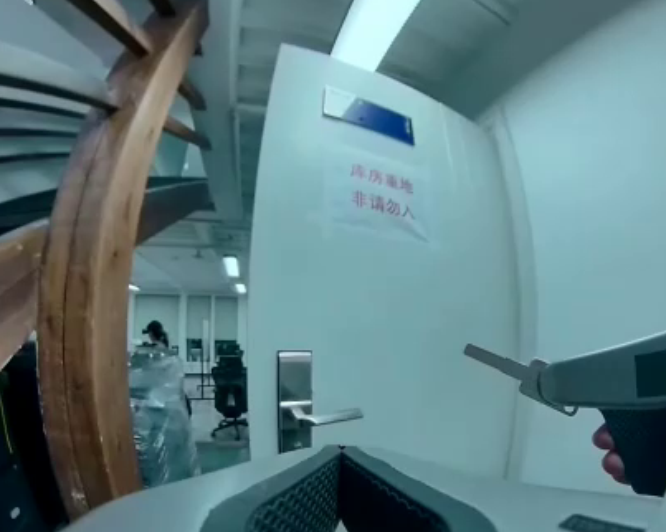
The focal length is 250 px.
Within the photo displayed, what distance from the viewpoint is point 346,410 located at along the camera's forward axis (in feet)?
1.342

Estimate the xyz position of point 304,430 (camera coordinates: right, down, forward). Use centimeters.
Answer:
(-5.8, 32.1, 41.9)

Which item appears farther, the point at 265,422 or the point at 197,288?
the point at 197,288

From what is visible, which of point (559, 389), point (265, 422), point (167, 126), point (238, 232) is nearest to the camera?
point (559, 389)

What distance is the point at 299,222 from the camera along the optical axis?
0.530 m

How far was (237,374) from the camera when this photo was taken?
2.793 meters

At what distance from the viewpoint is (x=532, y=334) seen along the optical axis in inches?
26.31

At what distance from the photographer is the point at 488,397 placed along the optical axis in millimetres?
613

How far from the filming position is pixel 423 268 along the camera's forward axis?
24.31 inches

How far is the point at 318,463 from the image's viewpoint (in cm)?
7.3

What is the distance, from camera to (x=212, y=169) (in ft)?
5.576

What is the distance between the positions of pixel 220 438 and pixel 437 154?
3.204 m

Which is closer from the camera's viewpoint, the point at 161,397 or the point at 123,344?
the point at 123,344

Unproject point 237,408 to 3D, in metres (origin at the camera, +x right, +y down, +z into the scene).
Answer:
(-1.217, 1.720, 2.632)

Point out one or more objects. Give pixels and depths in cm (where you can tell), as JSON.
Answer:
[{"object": "lock plate", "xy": [293, 400], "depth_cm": 42.9}, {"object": "key", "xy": [494, 361]}]

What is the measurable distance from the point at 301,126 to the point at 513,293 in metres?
0.812

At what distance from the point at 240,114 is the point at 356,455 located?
5.160 feet

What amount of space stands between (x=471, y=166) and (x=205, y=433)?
3.440m
